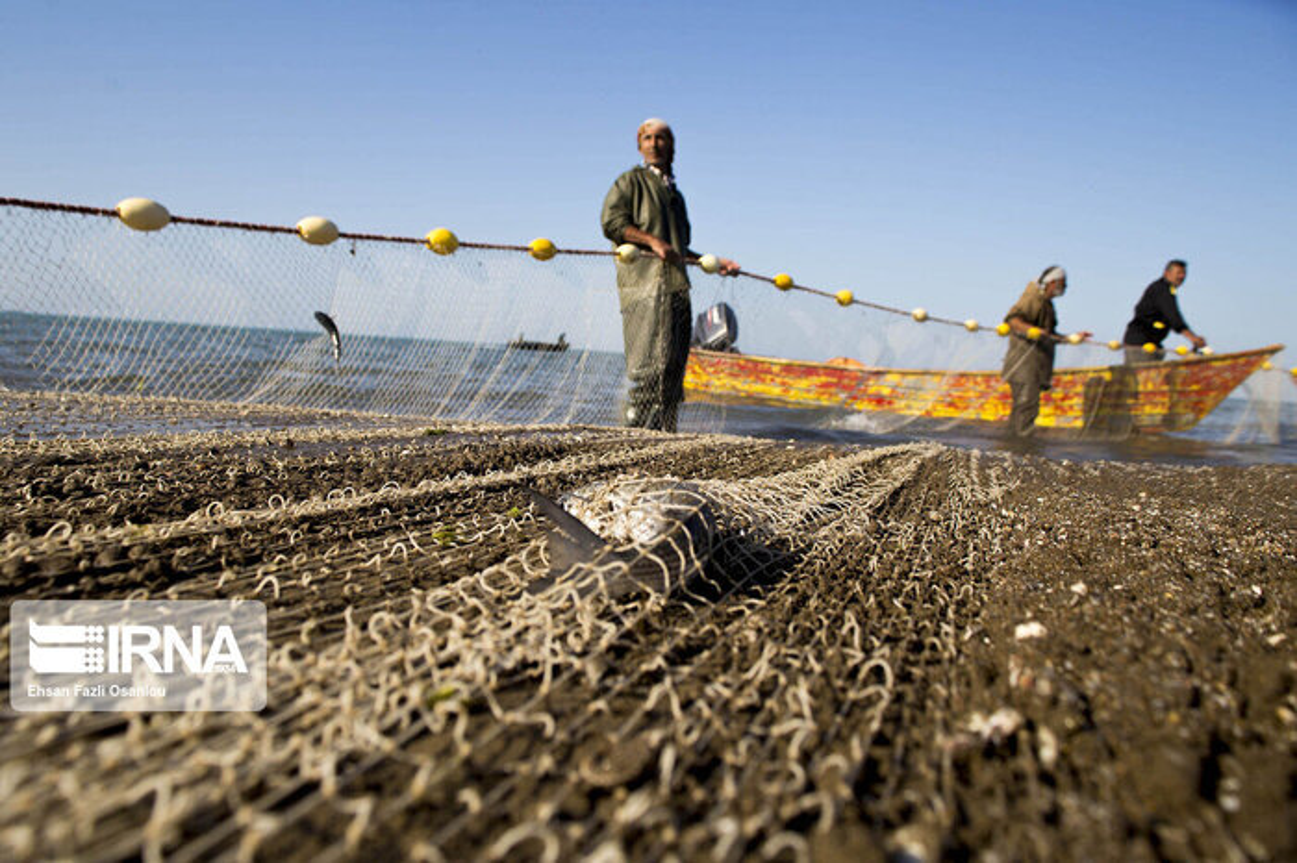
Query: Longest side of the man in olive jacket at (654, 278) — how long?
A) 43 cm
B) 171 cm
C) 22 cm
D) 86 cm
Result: B) 171 cm
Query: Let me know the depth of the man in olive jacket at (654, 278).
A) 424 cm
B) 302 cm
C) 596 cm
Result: A) 424 cm
